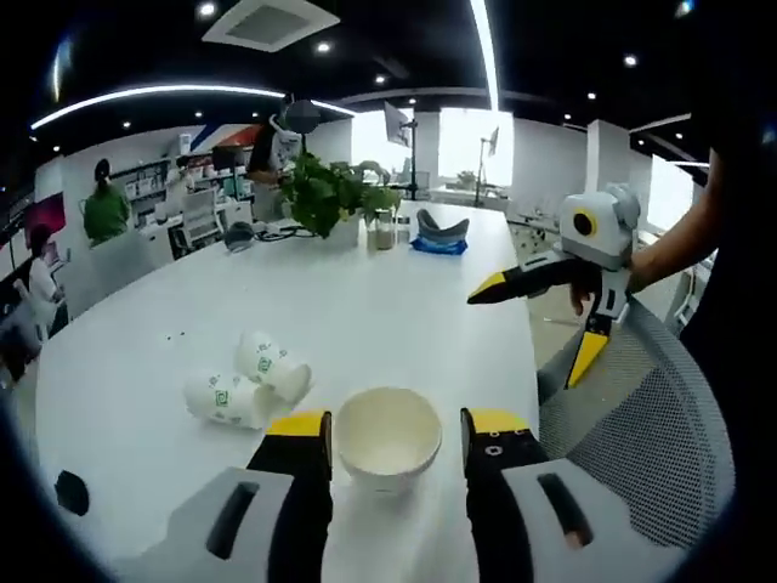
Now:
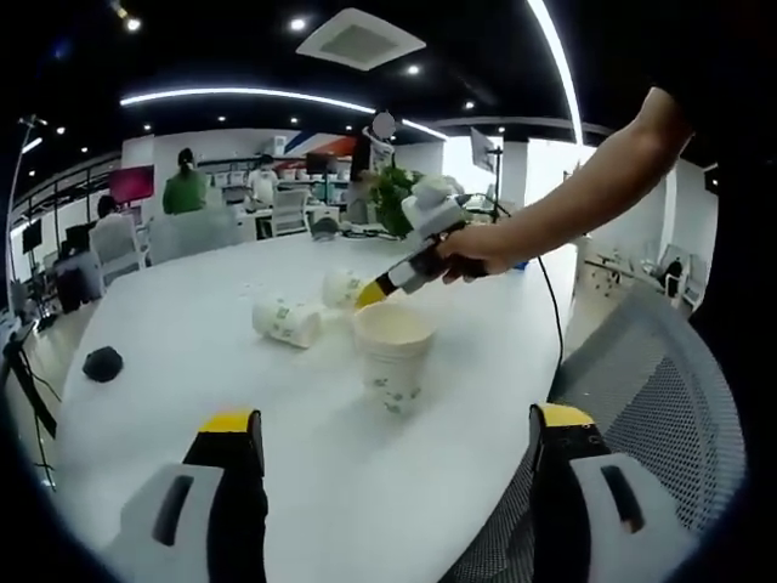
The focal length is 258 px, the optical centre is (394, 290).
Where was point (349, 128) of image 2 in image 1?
[255, 115]
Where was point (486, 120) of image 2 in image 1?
[397, 93]
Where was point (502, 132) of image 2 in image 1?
[412, 104]
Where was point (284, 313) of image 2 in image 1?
[224, 398]
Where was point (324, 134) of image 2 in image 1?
[229, 124]
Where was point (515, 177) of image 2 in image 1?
[428, 148]
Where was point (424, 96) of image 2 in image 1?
[333, 74]
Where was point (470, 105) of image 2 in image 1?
[381, 79]
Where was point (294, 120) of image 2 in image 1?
[199, 115]
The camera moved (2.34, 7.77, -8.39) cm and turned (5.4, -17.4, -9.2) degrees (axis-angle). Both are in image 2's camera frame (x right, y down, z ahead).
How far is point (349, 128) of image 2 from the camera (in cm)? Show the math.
Same point in image 1: (255, 115)
Lens distortion: too large to triangulate
Depth ~ 510.5 cm
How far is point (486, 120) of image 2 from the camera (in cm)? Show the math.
Same point in image 1: (397, 93)
Lens distortion: too large to triangulate
Depth ~ 421.1 cm
